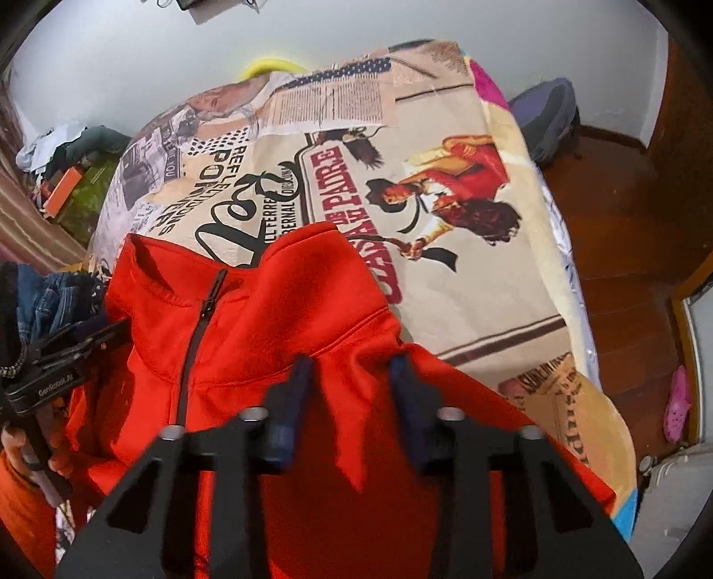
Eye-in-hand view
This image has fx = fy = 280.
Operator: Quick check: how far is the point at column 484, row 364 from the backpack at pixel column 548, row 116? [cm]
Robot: The Euclidean distance from the point at column 484, row 364 to the backpack at pixel column 548, row 116 measures 110.9 cm.
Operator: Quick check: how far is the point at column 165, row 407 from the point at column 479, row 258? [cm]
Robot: The Euclidean distance from the point at column 165, row 407 to the point at column 479, row 258 measures 23.2 cm.
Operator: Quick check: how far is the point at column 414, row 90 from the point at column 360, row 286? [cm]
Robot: The Euclidean distance from the point at column 414, row 90 to the point at column 360, row 286 measures 35.1 cm.
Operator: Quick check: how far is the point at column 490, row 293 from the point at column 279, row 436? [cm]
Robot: The Euclidean distance from the point at column 490, row 293 to the point at column 279, row 436 measures 15.6 cm.
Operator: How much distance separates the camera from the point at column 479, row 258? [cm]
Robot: The point at column 479, row 258 is at a depth of 18.6 cm.
